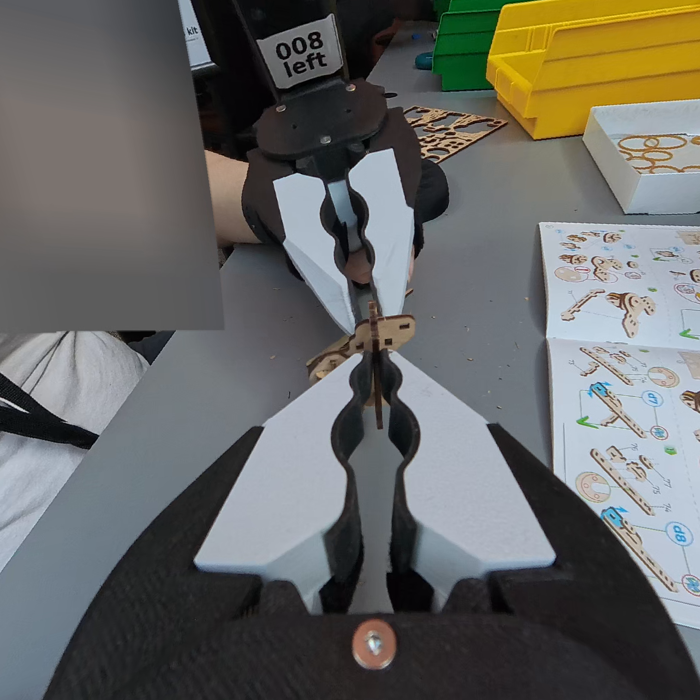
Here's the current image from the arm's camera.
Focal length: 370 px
what is distance of the spot at <471, 67> to the camera about 666 millimetres
camera to the spot at <220, 575> distance pls about 62 millimetres
What is the depth value of the spot at <603, 497>? about 156 millimetres
